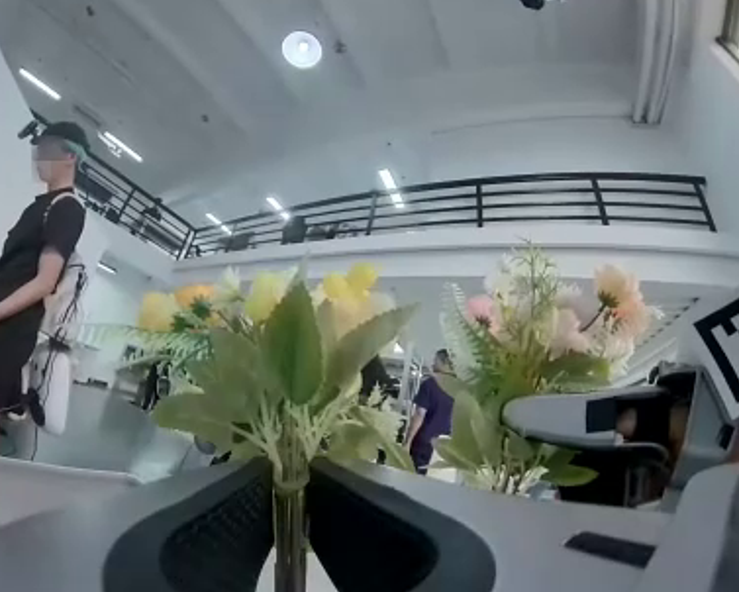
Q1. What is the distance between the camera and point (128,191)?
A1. 4.00 meters

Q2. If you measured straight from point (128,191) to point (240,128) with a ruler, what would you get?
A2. 2.58 meters

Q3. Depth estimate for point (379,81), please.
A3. 4.55 meters

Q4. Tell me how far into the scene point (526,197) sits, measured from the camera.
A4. 3.36 meters

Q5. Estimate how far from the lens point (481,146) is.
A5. 4.28 meters

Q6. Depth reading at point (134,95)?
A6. 4.18 meters

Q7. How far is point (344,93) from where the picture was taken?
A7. 4.75 meters

